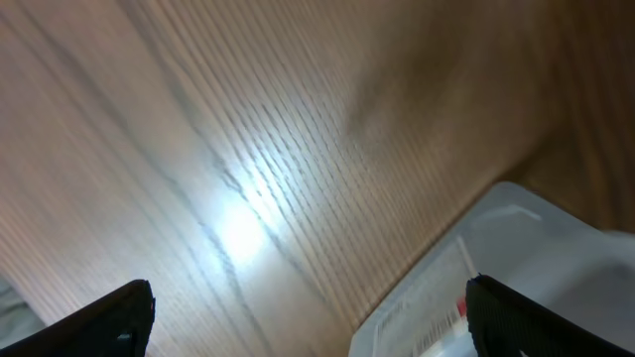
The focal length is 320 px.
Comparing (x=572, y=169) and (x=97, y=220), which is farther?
(x=97, y=220)

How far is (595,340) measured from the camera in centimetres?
6.0

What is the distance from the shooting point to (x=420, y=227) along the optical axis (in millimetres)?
212

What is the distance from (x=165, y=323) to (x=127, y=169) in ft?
0.454

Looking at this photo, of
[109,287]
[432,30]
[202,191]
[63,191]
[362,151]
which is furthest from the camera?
[109,287]

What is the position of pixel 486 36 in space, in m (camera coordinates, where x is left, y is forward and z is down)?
(-0.090, 0.173, -0.077)

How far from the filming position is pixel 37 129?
237mm

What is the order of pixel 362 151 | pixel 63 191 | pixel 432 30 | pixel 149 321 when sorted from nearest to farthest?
pixel 149 321
pixel 432 30
pixel 362 151
pixel 63 191

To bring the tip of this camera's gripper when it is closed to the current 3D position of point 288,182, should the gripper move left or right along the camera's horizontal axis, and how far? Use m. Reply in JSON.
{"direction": "left", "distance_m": 0.020}

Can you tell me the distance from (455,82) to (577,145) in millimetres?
79

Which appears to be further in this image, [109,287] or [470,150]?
[109,287]

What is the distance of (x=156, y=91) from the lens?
0.213 meters

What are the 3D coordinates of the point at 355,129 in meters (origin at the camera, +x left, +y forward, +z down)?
(-0.022, 0.200, -0.031)

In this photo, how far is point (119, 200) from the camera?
0.803 feet

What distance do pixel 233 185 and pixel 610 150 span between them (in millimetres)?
230

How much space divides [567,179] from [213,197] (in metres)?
0.226

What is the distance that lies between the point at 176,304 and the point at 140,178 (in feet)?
0.362

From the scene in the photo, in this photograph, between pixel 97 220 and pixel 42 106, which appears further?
pixel 97 220

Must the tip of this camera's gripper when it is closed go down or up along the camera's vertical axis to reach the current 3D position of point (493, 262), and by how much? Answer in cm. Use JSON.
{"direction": "down", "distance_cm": 2.0}

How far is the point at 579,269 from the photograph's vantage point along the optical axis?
20.3 centimetres

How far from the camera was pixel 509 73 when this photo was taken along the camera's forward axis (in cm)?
17.6

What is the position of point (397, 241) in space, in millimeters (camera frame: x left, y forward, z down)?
(-52, 218, 42)

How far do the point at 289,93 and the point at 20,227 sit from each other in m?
0.262

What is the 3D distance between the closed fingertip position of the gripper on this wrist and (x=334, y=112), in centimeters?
12.8

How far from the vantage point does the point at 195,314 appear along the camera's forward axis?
26.7 cm

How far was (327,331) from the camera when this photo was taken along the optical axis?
9.85 inches

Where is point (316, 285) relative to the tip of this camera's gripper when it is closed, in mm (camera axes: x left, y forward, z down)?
(2, 144, 45)
